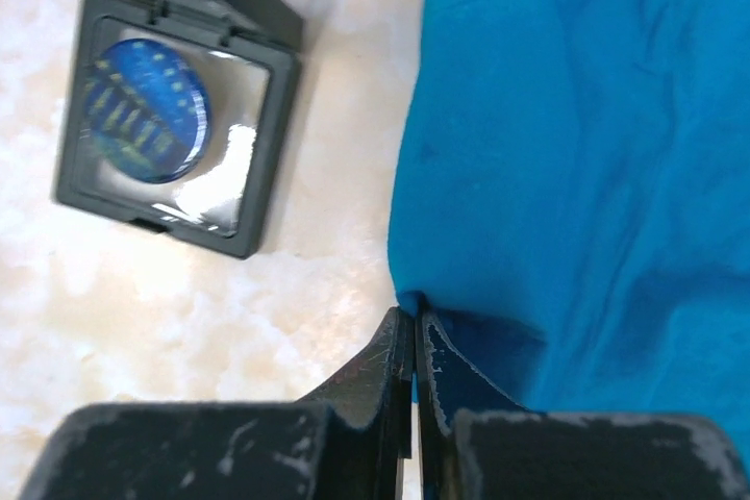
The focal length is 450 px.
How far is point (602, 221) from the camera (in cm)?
15.2
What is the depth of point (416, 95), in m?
0.15
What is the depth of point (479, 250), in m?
0.15
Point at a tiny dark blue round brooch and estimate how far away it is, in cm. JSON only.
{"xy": [147, 101], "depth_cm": 13.8}
